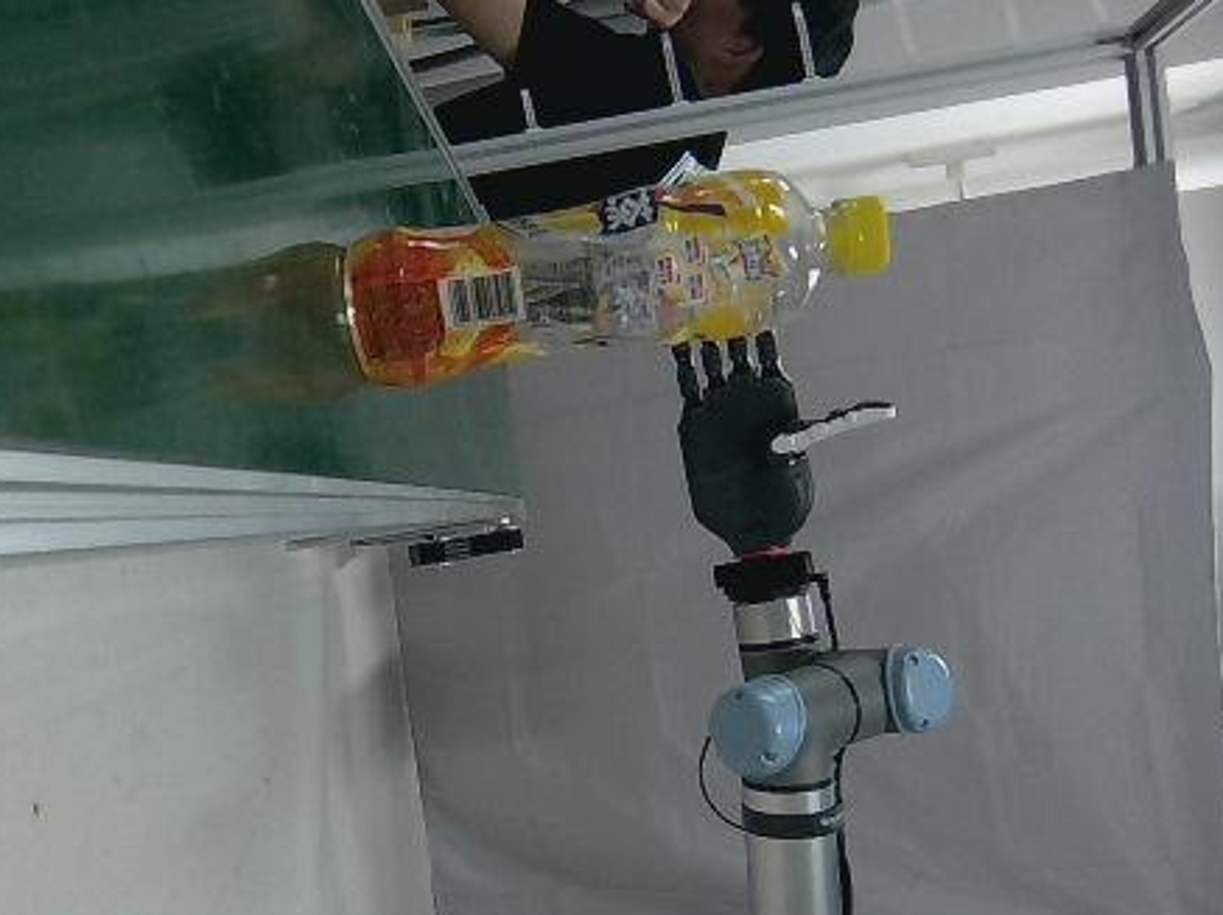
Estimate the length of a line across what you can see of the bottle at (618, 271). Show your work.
Actual span ≈ 6.2 cm
Edges: (607, 201), (630, 339)
Apparent span = √((630 − 607)² + (339 − 201)²) = 140 px
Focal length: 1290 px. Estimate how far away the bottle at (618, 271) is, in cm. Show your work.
Distance = focal length × actual span / apparent span = 1290 × 6.2 / 140 = 57.1 cm
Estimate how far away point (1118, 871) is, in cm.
148.3
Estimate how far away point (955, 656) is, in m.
1.494
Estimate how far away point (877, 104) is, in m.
1.470
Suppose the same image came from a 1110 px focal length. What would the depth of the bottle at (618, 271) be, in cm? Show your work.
Distance = focal length × actual span / apparent span = 1110 × 6.2 / 140 = 49.2 cm
